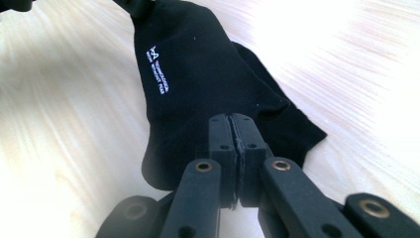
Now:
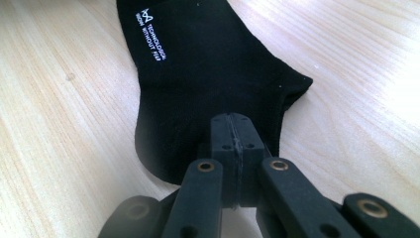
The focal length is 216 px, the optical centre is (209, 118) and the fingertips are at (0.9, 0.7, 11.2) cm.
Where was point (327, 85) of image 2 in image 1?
[336, 136]
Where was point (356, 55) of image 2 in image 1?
[357, 110]
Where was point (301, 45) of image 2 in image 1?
[314, 104]
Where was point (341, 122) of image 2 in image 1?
[350, 165]
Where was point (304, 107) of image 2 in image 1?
[321, 153]
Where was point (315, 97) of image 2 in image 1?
[328, 146]
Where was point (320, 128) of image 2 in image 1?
[334, 170]
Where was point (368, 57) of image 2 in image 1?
[367, 112]
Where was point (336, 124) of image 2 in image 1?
[346, 166]
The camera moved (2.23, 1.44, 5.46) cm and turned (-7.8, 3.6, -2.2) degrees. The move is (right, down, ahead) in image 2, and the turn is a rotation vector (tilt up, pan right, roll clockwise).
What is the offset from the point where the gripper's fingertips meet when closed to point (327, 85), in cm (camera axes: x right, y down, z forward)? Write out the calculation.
In image 1: (336, 136)
Lens distortion: small
Without the rotation = (336, 136) rotated by (7.8, -3.6, 2.2) degrees = (318, 111)
Parallax in y = 111 - 85 = 26 px
Pixels from centre = 111 - 118 = -7 px
Depth = (focal length * move down - pixels from centre * move ahead) / parallax = (216 * 1.44 - (-7) * 5.46) / 26 = (311.04 - (-38.22)) / 26 = 349.26 / 26 = 13.4 cm
Right of the camera = (x - centre x) * depth / focal length = (327 - 209) * 13.4 / 216 = 7.3 cm
Down from the camera = (y - centre y) * depth / focal length = (85 - 118) * 13.4 / 216 = -2.0 cm
Offset = (right, down, depth) - fingertips = (7.3, -2.0, 13.4) - (0.9, 0.7, 11.2) = (6.4, -2.7, 2.2) cm
Between the fingers? no
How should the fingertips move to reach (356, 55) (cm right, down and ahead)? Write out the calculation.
In image 1: (357, 110)
Lens distortion: small
Without the rotation = (357, 110) rotated by (7.8, -3.6, 2.2) degrees = (340, 86)
Parallax in y = 86 - 55 = 31 px
Pixels from centre = 86 - 118 = -32 px
Depth = (focal length * move down - pixels from centre * move ahead) / parallax = (216 * 1.44 - (-32) * 5.46) / 31 = (311.04 - (-174.72)) / 31 = 485.76 / 31 = 15.7 cm
Right of the camera ~ 10.8 cm
Down from the camera ~ -4.7 cm
Offset = (right, down, depth) - fingertips = (10.8, -4.7, 15.7) - (0.9, 0.7, 11.2) = (9.9, -5.4, 4.5) cm
Between the fingers? no
